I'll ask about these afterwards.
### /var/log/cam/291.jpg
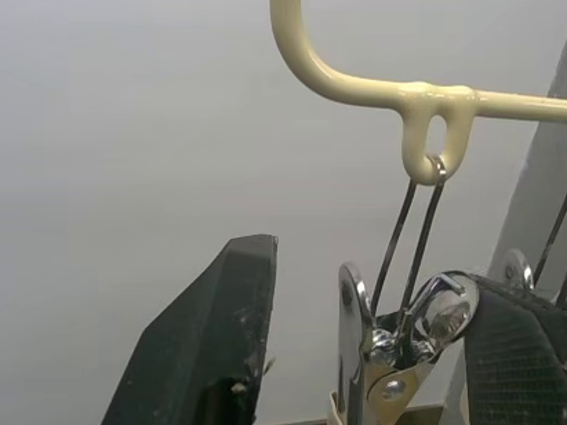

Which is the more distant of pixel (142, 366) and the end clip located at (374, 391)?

the end clip located at (374, 391)

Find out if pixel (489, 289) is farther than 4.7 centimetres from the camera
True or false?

true

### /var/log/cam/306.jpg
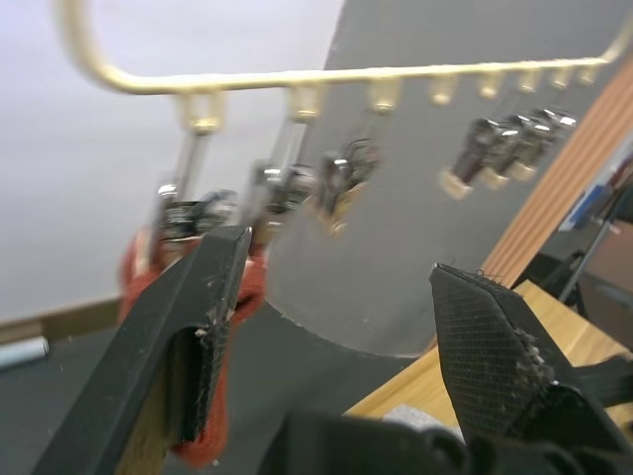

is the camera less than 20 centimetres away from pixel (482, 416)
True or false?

true

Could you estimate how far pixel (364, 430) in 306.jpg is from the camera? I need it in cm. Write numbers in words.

five centimetres

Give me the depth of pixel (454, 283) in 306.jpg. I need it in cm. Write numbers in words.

nine centimetres

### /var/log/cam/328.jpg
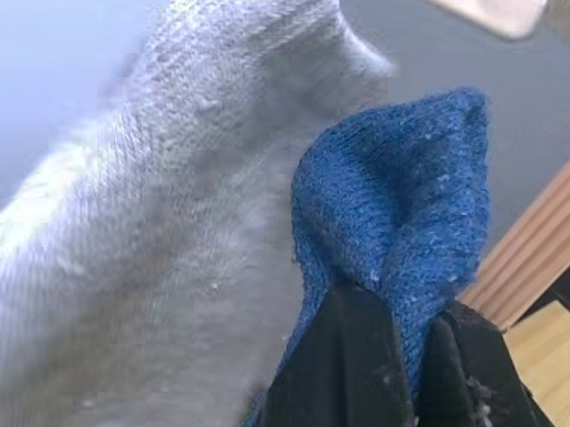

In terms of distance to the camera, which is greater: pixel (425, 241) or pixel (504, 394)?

pixel (425, 241)

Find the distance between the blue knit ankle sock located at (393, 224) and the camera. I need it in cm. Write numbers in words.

ten centimetres

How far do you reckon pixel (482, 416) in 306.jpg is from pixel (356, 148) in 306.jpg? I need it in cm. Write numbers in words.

eighteen centimetres

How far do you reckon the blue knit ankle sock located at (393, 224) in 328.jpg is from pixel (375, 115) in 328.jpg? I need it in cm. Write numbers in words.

three centimetres

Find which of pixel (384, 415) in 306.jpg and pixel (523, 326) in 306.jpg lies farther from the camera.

pixel (384, 415) in 306.jpg

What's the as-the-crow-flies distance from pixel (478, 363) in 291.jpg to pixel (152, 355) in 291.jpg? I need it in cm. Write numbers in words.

five centimetres

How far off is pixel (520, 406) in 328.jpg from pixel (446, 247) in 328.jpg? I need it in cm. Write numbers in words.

three centimetres

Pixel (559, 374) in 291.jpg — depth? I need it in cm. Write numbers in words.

seven centimetres

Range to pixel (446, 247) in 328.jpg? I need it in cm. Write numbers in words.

nine centimetres

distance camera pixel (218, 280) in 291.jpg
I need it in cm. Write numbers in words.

eight centimetres

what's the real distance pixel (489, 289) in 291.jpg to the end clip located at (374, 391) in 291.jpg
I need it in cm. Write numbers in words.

five centimetres

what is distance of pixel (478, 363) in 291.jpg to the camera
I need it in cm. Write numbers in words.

nine centimetres

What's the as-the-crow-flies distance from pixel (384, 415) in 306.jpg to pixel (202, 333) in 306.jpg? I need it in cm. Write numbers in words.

twenty-nine centimetres

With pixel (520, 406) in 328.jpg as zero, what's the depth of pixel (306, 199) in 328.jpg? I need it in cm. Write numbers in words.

five centimetres

